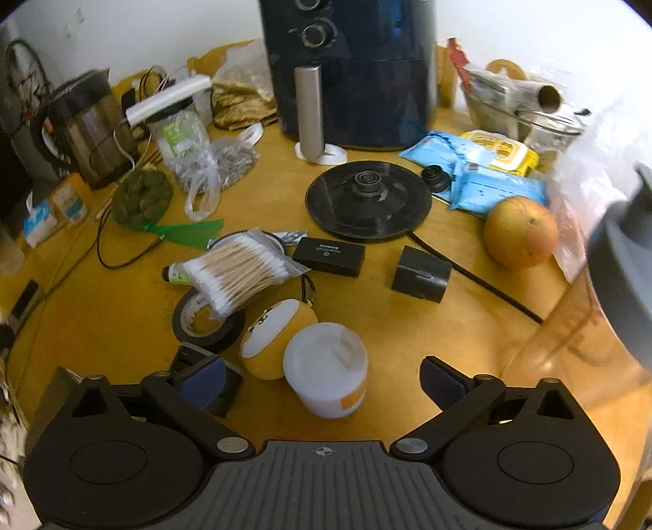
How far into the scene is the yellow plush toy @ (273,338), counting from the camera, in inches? It's about 8.4 inches away.
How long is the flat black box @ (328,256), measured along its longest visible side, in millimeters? I'd put the flat black box @ (328,256) at 69 millimeters.
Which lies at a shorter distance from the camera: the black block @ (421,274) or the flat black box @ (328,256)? The black block is closest.
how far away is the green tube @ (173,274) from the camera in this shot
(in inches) About 11.9 inches.
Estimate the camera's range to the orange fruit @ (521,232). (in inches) Roughly 9.3 inches from the viewpoint.
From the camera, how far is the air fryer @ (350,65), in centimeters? It's 32.0 centimeters away.
